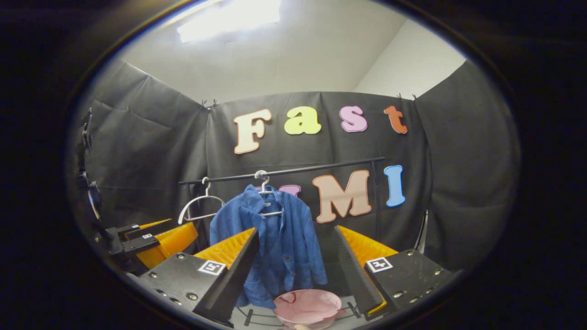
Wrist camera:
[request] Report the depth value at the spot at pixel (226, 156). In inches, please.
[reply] The spot at pixel (226, 156) sits about 35.0 inches away.
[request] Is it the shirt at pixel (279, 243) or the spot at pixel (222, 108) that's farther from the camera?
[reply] The spot at pixel (222, 108) is further away.
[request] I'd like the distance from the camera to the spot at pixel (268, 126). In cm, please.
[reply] 91.5 centimetres or so.
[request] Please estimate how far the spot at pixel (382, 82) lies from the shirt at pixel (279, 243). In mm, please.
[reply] My estimate is 2180 millimetres.
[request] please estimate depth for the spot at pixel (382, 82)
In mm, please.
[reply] It's roughly 1339 millimetres from the lens.
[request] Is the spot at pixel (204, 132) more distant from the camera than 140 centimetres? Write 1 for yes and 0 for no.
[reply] 0
